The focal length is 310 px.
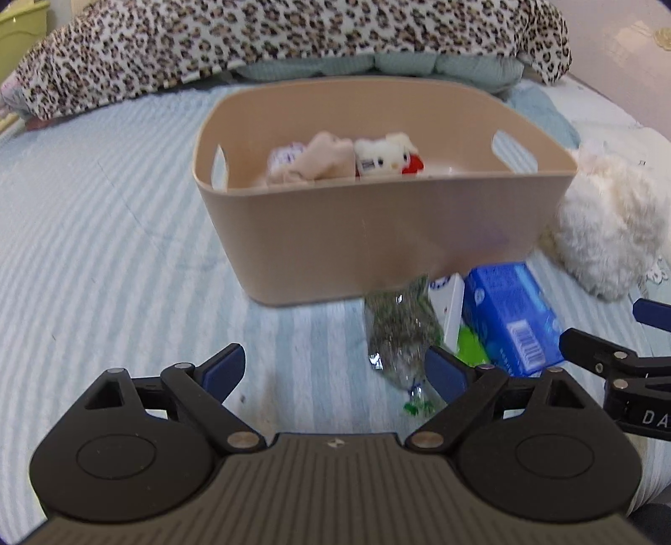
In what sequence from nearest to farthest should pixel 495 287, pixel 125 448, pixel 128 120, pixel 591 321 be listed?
pixel 125 448 → pixel 495 287 → pixel 591 321 → pixel 128 120

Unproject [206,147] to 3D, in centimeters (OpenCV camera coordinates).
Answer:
(-9.6, -9.3, 20.5)

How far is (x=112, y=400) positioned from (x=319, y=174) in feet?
0.77

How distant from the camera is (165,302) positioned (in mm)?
232

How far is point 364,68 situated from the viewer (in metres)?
0.60

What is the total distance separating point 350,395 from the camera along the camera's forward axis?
0.650 feet

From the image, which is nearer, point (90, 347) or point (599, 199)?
point (90, 347)

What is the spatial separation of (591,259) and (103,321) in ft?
1.50

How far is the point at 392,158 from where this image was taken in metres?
0.32

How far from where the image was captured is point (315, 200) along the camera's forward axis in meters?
0.16

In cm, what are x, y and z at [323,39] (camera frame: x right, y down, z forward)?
(-2.6, -46.0, 49.1)

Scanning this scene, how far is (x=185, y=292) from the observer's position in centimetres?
24.1

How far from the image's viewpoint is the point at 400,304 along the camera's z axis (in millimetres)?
198

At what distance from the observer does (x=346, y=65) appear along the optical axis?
1.879 feet

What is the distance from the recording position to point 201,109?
468 millimetres

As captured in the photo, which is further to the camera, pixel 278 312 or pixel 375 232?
pixel 278 312

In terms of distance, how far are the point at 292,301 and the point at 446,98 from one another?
0.29 m

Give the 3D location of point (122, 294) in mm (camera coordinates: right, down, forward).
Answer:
(-190, 19, 231)

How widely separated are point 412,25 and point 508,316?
596 mm

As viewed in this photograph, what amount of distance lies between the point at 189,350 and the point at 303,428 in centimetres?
10.1

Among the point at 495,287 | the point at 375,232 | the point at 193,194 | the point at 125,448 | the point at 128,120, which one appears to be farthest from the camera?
the point at 128,120

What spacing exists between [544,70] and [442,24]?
0.32 meters

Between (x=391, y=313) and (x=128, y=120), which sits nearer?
(x=391, y=313)
